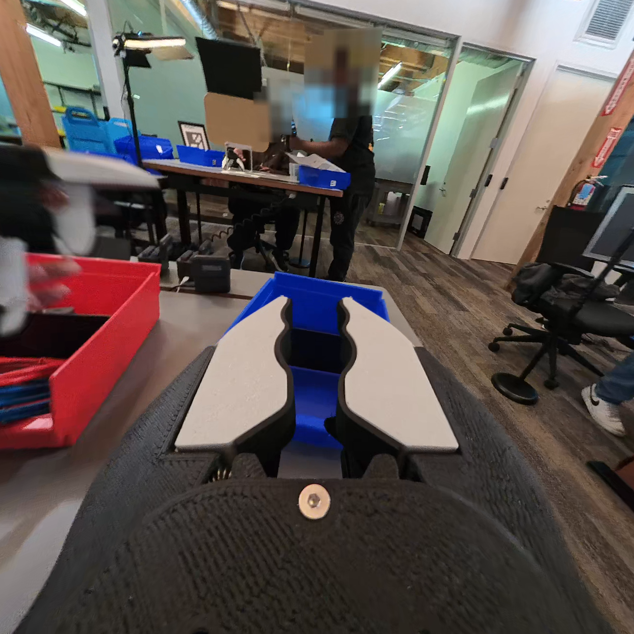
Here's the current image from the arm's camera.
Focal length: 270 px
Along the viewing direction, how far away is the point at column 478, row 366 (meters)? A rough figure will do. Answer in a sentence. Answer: From the lens, the point at column 478, row 366 is about 1.77 meters away.
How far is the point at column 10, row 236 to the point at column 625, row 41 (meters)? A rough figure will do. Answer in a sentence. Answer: From the point at column 10, row 236 to the point at column 625, row 41 it is 5.61 meters.
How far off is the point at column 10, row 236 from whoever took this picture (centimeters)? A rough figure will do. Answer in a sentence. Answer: The estimated depth of the point at column 10, row 236 from the camera is 17 centimeters.
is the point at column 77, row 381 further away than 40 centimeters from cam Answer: no
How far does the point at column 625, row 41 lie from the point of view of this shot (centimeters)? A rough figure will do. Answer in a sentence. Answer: The distance from the camera to the point at column 625, row 41 is 303 centimeters.
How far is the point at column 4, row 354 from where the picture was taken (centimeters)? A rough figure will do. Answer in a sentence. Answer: Seen from the camera, the point at column 4, row 354 lies at a depth of 36 centimeters.
